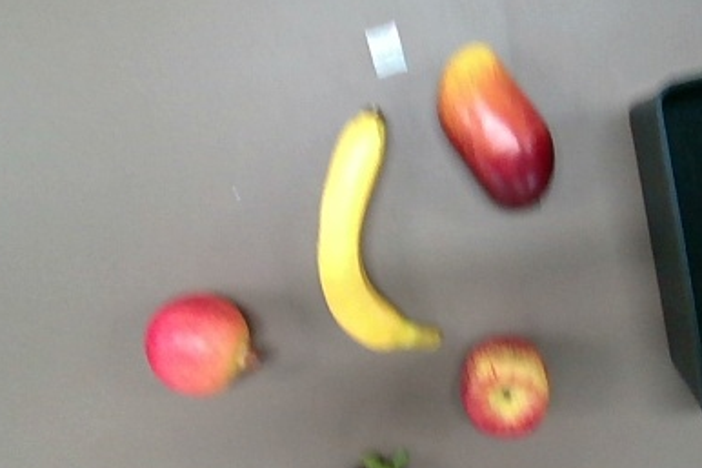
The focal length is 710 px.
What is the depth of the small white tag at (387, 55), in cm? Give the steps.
Real span ≈ 3.8 cm
Edges: (379, 26), (393, 74)
Apparent span = √((393 - 379)² + (74 - 26)²) = 50 px
Depth = focal length × real span / apparent span = 710 × 3.8 / 50 = 54.0 cm
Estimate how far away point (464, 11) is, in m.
0.524
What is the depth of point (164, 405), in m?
0.599
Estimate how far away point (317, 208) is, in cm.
55.9
